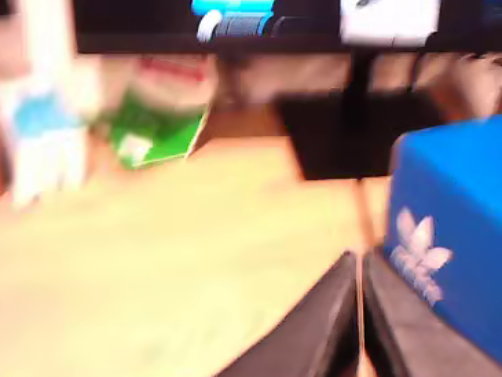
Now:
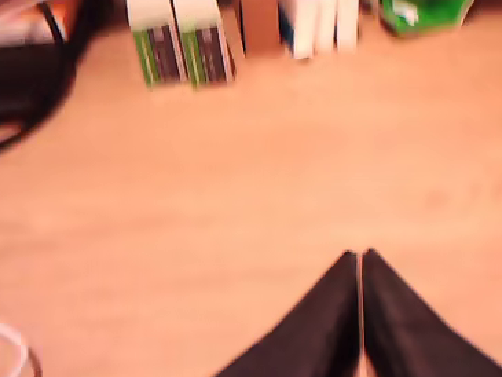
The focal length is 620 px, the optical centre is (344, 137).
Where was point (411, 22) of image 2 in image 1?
[139, 160]
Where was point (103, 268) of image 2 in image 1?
out of view
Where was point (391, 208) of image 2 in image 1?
[110, 369]
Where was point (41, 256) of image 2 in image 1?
out of view
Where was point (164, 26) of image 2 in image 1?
out of view
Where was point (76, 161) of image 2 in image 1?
out of view
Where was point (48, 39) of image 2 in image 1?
out of view
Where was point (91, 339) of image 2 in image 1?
out of view
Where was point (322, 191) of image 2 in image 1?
[41, 360]
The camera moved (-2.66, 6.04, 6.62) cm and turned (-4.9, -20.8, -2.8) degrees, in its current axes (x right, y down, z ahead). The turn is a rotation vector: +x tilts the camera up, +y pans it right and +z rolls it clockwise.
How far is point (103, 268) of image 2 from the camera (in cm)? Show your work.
Match in image 1: out of view, so can't triangulate
Depth by eye ≈ 30.9 cm
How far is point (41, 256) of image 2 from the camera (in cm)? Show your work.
Match in image 1: out of view, so can't triangulate
Depth by eye ≈ 31.8 cm
